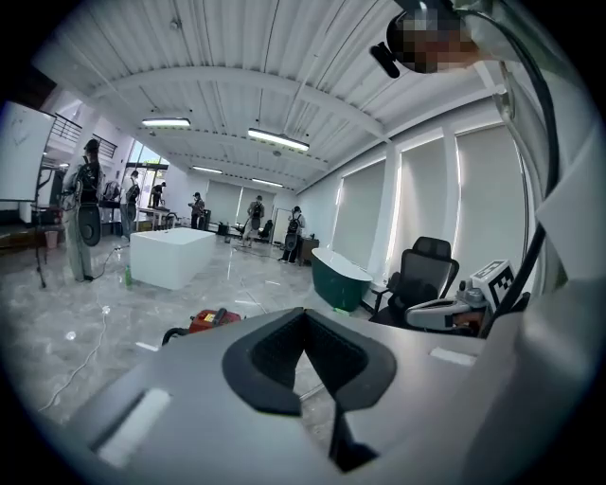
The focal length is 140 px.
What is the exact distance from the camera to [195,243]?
1.755 m

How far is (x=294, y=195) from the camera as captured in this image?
17.309 ft

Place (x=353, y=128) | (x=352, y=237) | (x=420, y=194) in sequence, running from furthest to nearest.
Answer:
1. (x=352, y=237)
2. (x=353, y=128)
3. (x=420, y=194)

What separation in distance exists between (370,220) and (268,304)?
2258 millimetres

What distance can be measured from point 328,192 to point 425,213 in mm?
2931

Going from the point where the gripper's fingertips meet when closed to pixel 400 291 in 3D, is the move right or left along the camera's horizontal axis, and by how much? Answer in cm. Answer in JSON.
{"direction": "right", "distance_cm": 91.5}

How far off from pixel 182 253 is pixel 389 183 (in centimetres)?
305.3

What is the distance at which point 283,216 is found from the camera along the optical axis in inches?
204.17

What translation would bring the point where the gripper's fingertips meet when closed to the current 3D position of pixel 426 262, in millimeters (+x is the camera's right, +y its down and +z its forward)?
(1134, 162, 930)

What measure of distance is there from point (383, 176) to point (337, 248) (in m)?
1.887

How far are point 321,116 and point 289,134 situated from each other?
0.879 metres

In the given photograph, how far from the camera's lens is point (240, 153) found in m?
3.853

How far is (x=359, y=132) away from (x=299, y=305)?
3103mm

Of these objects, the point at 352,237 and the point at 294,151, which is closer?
the point at 352,237

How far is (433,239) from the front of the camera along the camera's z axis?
1045 mm

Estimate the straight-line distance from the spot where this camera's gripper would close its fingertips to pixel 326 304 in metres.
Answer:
2.046

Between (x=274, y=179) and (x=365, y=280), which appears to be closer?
(x=365, y=280)

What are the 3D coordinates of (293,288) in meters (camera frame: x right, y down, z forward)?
(-0.133, 0.820, 2.290)

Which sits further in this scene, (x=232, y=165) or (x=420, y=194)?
(x=232, y=165)

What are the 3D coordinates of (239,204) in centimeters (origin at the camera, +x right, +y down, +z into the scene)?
(-225.6, -128.3, 486.7)

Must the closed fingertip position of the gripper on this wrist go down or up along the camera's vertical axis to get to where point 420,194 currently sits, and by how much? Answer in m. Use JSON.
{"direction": "up", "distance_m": 0.679}

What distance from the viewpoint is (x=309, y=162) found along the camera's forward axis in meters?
3.539

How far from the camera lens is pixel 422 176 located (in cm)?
156.0

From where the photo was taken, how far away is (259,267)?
3025 millimetres

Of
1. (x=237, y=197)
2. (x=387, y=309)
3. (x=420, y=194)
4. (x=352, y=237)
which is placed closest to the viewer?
(x=387, y=309)

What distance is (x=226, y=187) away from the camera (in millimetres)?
4630

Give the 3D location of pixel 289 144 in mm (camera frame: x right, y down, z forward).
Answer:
(-231, -1867, 2491)
